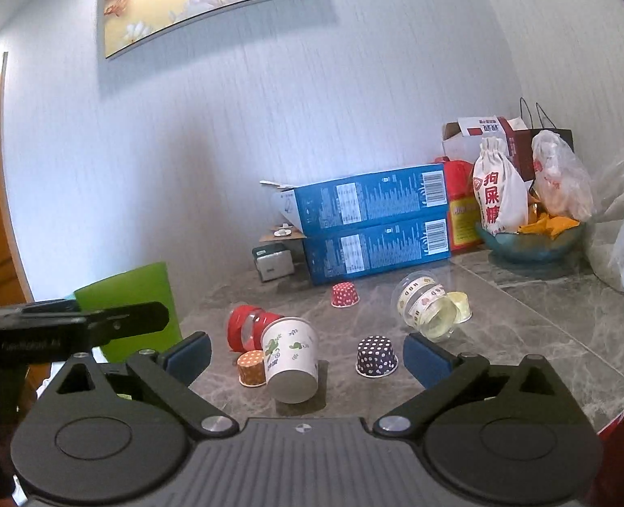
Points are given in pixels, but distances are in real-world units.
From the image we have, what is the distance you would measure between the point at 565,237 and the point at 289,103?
740mm

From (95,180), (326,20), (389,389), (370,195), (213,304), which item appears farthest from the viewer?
(95,180)

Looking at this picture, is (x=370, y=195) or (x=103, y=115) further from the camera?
(x=103, y=115)

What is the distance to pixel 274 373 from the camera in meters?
0.273

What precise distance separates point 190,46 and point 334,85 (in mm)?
466

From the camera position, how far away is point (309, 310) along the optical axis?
0.516 metres

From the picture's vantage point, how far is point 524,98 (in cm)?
76.1

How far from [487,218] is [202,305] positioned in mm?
624

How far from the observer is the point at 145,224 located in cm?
82.8

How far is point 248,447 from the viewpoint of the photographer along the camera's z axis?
0.047 m

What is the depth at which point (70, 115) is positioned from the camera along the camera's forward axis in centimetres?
72.2

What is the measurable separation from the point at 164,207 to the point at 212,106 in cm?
32.9

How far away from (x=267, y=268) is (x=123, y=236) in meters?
0.518

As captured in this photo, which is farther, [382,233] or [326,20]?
[326,20]

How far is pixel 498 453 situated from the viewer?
3.9cm

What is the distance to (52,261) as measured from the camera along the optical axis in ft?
2.738

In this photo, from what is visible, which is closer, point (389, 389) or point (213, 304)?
point (389, 389)

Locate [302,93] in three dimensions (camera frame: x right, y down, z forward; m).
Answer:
(-0.026, -0.452, 0.769)

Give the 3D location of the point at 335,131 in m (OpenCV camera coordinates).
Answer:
(0.065, -0.341, 0.798)

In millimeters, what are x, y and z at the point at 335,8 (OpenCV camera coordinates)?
(73, -755, 702)

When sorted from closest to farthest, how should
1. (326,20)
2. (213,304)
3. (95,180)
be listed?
(213,304) → (326,20) → (95,180)

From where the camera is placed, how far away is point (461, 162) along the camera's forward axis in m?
0.620

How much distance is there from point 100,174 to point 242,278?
597 mm
